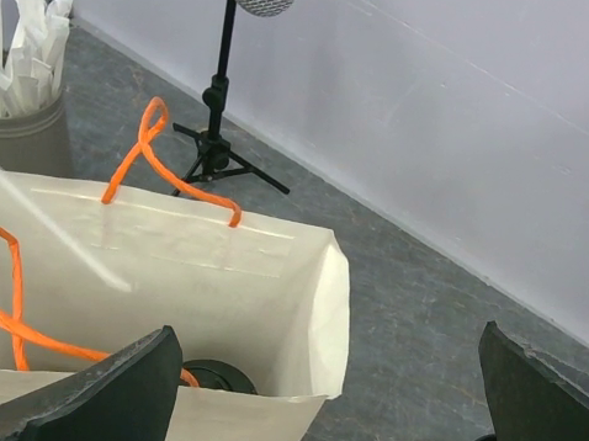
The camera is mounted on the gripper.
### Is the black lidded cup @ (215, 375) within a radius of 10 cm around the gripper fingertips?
No

